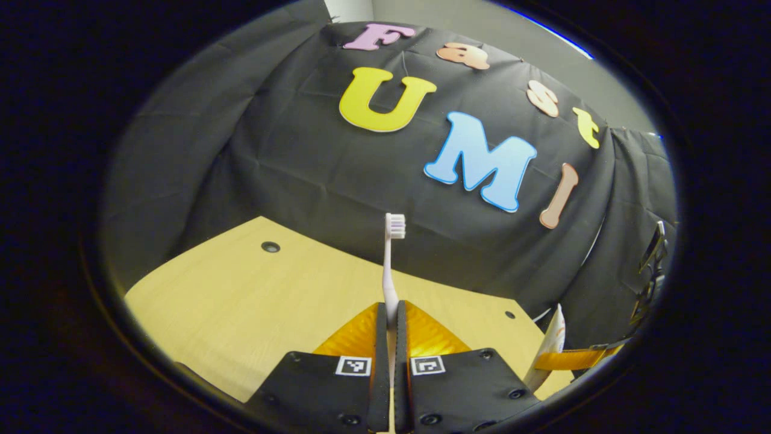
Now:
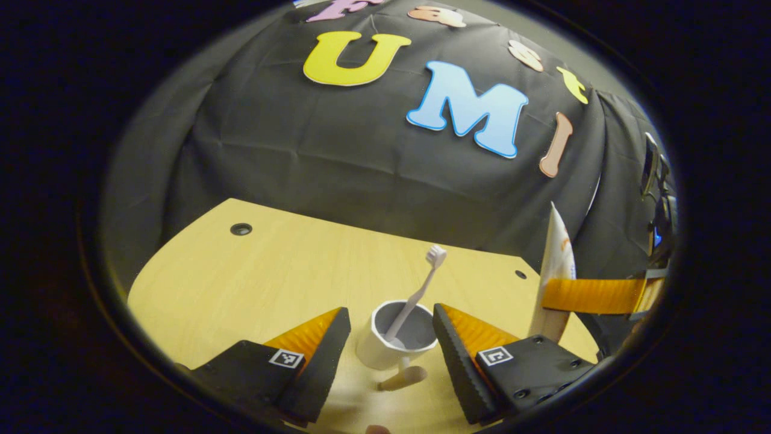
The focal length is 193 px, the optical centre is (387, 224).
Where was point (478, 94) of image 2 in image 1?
[490, 148]
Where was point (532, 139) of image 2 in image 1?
[535, 192]
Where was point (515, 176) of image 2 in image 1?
[514, 229]
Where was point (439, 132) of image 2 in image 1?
[450, 186]
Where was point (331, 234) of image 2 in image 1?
[346, 264]
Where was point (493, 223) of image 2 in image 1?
[490, 268]
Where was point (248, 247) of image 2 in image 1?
[273, 265]
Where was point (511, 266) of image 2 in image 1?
[503, 307]
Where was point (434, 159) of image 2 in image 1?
[444, 209]
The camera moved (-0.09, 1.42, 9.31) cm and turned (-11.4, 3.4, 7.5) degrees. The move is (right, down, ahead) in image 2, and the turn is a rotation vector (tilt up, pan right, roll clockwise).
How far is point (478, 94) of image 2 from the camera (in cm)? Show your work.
In image 1: (490, 148)
Lens distortion: too large to triangulate
Estimated depth ≈ 42.0 cm
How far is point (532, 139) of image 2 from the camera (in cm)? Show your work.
In image 1: (535, 192)
Lens distortion: too large to triangulate
Estimated depth ≈ 48.1 cm
